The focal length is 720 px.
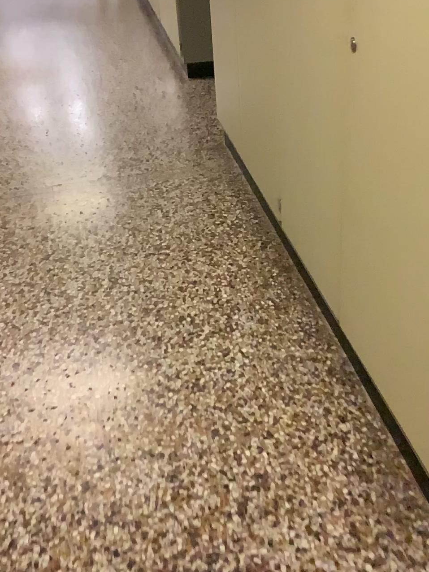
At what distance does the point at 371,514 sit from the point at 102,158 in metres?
2.57

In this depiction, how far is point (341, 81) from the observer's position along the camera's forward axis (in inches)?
68.1

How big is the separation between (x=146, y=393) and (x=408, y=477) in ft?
2.52

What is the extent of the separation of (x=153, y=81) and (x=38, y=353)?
9.73ft

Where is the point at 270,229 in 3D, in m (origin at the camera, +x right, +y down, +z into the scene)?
(0.23, -0.23, 2.89)

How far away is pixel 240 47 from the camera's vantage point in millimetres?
2703

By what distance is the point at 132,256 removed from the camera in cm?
283

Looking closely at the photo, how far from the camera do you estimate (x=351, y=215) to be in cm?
182

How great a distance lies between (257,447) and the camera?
190 cm

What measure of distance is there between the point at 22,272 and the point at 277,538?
5.11ft

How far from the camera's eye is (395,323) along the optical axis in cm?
163

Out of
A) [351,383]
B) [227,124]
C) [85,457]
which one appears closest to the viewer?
[85,457]

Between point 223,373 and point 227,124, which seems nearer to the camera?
point 223,373

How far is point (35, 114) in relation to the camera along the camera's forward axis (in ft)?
14.6

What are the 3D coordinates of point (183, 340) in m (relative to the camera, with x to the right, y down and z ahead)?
(-0.10, 0.17, 2.32)

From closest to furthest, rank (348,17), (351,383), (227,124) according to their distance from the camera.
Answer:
(348,17)
(351,383)
(227,124)

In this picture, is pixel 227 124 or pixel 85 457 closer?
pixel 85 457

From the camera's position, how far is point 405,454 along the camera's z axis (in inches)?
69.0

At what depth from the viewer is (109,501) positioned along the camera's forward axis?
5.85ft

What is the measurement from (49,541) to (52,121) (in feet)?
10.3

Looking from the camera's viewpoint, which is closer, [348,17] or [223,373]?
[348,17]

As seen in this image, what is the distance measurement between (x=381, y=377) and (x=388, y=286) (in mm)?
266

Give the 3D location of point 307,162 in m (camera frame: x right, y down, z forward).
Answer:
(0.28, -0.37, 2.13)
